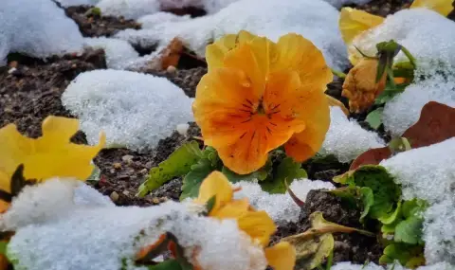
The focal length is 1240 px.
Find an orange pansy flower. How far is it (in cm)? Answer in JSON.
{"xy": [263, 99], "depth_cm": 55.4}
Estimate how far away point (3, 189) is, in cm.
41.7
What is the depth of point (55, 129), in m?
0.417
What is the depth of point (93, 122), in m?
0.703
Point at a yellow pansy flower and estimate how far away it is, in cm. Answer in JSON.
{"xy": [245, 219], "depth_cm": 42.0}
